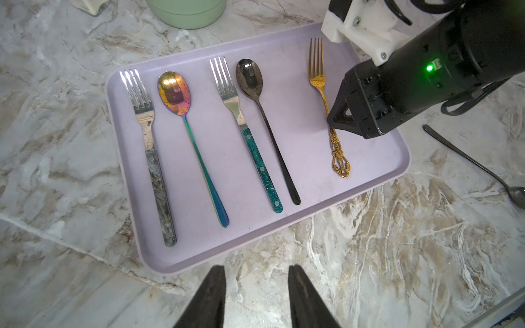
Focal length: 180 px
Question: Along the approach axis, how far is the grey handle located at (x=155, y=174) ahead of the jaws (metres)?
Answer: 0.135 metres

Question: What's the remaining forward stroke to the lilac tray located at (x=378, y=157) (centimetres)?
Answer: 18.8 centimetres

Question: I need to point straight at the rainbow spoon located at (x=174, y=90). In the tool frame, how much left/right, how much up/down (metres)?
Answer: left by 0.114 metres / up by 0.064 metres

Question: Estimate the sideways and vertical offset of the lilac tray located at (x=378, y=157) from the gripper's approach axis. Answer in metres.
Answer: right by 0.177 metres / down by 0.023 metres

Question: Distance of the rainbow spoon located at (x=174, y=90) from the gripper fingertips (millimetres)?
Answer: 238 millimetres

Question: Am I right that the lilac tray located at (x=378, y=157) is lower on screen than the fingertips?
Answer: no

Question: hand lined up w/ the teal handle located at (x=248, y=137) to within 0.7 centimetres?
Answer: no

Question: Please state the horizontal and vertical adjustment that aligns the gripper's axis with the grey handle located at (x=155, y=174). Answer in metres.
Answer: left by 0.127 metres / down by 0.020 metres

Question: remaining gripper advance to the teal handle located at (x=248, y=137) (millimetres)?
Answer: 179 millimetres

